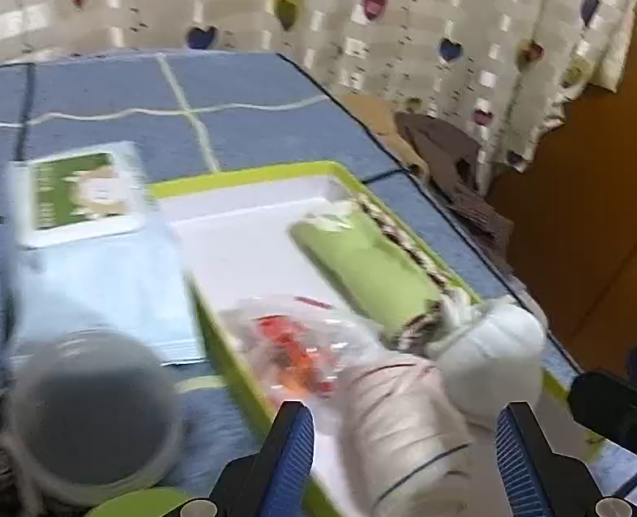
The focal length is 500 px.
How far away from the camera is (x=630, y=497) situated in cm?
23.2

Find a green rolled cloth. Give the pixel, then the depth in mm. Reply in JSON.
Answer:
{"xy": [368, 264], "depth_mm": 304}

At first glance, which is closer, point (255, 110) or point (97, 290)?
point (97, 290)

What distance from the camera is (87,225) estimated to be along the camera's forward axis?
0.212 m

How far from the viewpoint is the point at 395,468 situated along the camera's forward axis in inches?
7.55

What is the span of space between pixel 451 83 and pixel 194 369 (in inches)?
33.76

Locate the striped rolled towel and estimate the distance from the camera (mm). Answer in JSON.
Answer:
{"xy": [408, 442], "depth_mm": 197}

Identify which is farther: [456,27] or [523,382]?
[456,27]

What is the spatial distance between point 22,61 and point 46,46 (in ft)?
0.120

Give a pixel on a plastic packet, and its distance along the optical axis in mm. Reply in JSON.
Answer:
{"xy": [299, 345], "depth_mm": 243}

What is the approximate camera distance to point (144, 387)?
177 mm

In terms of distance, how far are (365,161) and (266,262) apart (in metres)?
0.170

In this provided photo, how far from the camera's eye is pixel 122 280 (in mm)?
214

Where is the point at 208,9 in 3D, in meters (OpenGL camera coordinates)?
(-0.163, 0.344, -0.622)

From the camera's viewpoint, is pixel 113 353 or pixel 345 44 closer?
pixel 113 353

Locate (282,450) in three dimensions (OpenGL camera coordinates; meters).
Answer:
(-0.008, -0.039, -0.098)

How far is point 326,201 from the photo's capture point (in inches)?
15.65

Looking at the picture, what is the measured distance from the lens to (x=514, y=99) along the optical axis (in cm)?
92.5

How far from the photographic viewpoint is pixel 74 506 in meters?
0.150

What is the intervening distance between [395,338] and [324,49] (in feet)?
1.951
